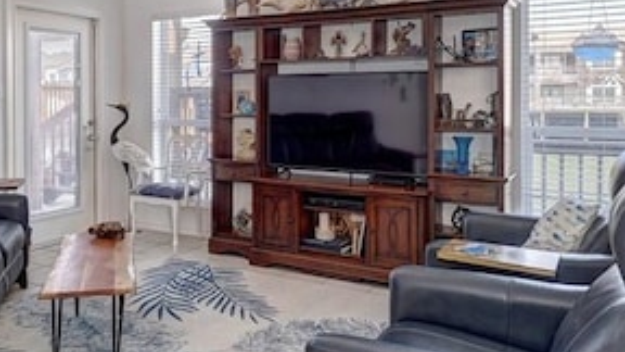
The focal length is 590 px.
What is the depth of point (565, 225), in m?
2.903
